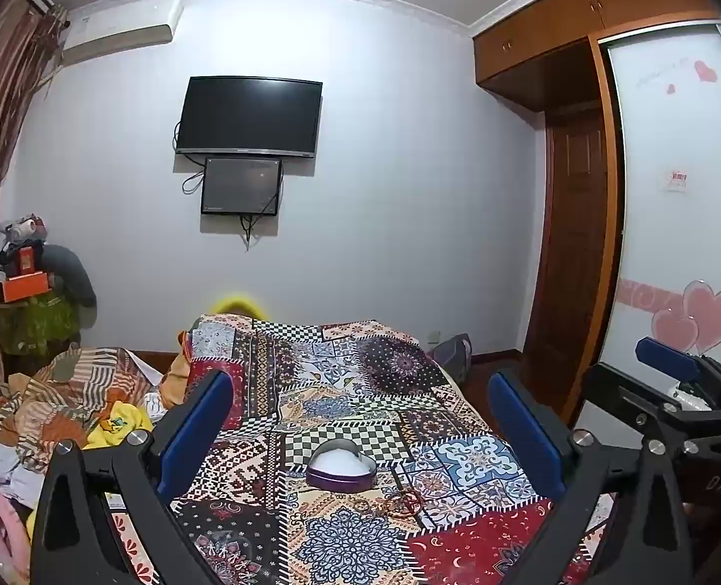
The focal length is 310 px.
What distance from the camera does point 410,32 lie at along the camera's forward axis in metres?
1.440

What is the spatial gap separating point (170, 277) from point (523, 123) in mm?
2614

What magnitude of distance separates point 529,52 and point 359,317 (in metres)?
1.923

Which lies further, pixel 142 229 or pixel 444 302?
pixel 444 302

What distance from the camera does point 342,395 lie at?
704 mm

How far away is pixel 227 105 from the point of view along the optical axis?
122.7cm

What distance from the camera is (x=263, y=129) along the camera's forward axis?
52.01 inches

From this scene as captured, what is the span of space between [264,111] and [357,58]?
667 mm

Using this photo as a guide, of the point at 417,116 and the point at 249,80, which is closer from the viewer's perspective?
the point at 249,80

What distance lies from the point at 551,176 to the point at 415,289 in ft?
4.550

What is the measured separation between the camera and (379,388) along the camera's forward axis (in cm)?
82.9

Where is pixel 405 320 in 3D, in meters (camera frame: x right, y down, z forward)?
(0.281, 0.175, 1.904)

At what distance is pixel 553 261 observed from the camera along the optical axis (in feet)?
6.230

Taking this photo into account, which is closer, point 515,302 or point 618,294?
point 618,294

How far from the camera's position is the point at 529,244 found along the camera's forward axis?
2091 millimetres

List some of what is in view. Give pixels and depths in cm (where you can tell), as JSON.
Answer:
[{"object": "patchwork cloth", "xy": [350, 552]}, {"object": "purple heart-shaped box", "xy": [343, 469], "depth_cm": 39.8}, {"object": "TV", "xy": [248, 117], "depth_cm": 127.9}, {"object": "wardrobe", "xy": [679, 214]}]

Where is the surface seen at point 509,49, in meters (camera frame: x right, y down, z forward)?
(0.925, -1.496, 1.270)

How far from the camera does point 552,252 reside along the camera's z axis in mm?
1909
